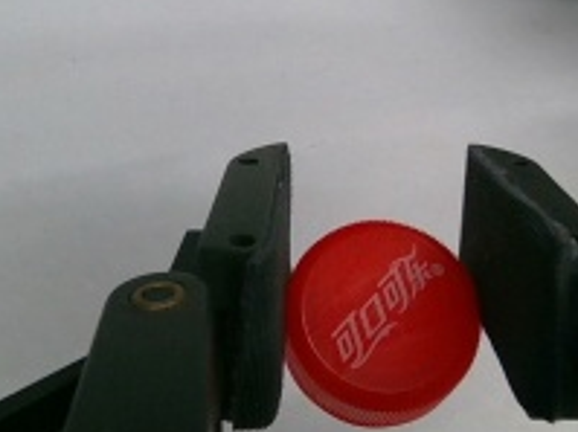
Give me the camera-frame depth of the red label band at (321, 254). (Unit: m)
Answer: I'd need a view that shows the red label band, and this one doesn't.
